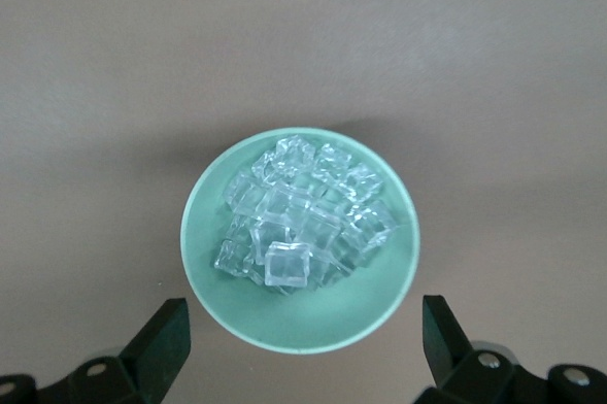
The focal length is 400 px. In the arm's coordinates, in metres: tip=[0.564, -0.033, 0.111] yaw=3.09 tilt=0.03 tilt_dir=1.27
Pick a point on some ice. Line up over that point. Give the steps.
Ice: pixel (287, 260)
Going straight down, the gripper lands at: (314, 234)
Offset right in the image ≈ -0.017 m
Offset up in the image ≈ -0.016 m
Image right, in the arm's axes = (cos(yaw), sin(yaw)) = (cos(3.09), sin(3.09)) = (-0.999, 0.052)
Image up, in the arm's axes = (-sin(yaw), cos(yaw)) = (-0.052, -0.999)
Move = offset right × image right + offset up × image up = -0.017 × (-0.999, 0.052) + (-0.016) × (-0.052, -0.999) = (0.018, 0.015) m
Goal = tip + move = (0.564, -0.033) + (0.018, 0.015) = (0.582, -0.018) m
Length of the move = √(0.018² + 0.015²) = 0.023 m
Lined up to begin with (within 0.02 m)? 0.023 ≥ 0.02, so no
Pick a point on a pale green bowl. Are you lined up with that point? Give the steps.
Pale green bowl: pixel (324, 320)
Going straight down, the gripper lands at: (314, 234)
Offset right in the image ≈ 0.006 m
Offset up in the image ≈ -0.054 m
Image right, in the arm's axes = (cos(yaw), sin(yaw)) = (cos(3.09), sin(3.09)) = (-0.999, 0.052)
Image up, in the arm's axes = (-sin(yaw), cos(yaw)) = (-0.052, -0.999)
Move = offset right × image right + offset up × image up = 0.006 × (-0.999, 0.052) + (-0.054) × (-0.052, -0.999) = (-0.003, 0.054) m
Goal = tip + move = (0.564, -0.033) + (-0.003, 0.054) = (0.561, 0.021) m
Length of the move = √((-0.003)² + 0.054²) = 0.054 m
Lined up (within 0.02 m)? 0.054 ≥ 0.02, so no
